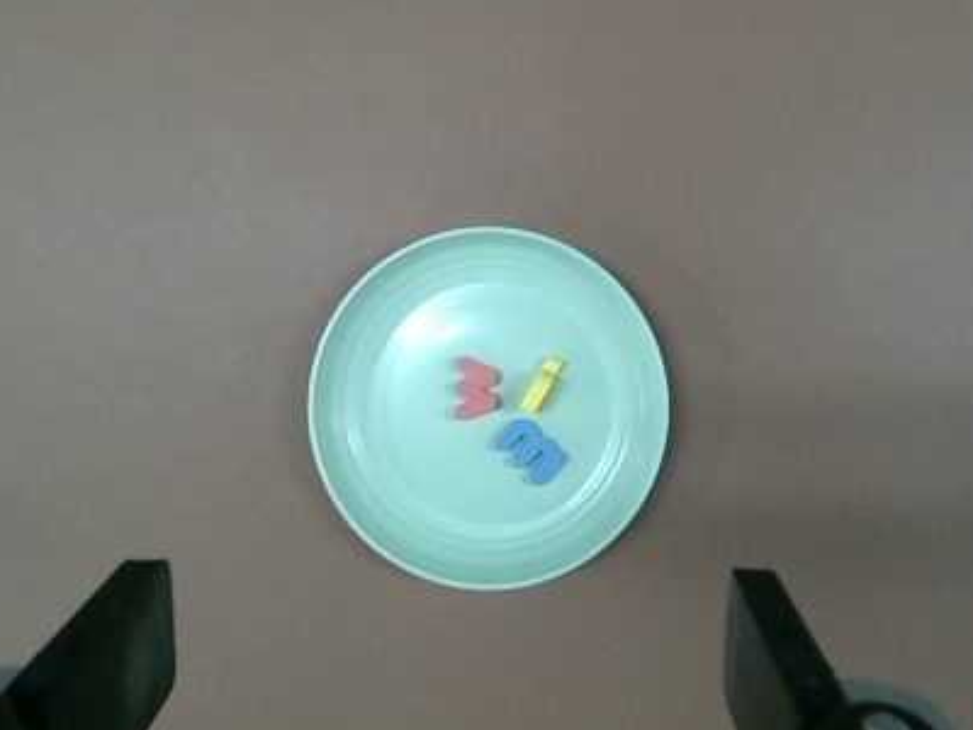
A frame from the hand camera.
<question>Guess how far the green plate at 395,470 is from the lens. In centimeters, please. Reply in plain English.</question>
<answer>Relative to the camera, the green plate at 395,470 sits at a depth of 53.8 centimeters.</answer>
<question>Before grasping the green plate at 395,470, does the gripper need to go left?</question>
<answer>yes</answer>
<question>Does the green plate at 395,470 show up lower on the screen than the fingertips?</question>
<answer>No.</answer>
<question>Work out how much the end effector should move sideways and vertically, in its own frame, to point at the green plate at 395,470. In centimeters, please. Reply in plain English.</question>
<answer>The sideways and vertical offset from the gripper's axis to the green plate at 395,470 is 5.6 centimeters to the left and 9.1 centimeters down.</answer>
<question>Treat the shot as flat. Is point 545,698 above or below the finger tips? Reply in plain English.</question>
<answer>Point 545,698 appears below the finger tips in the shot.</answer>
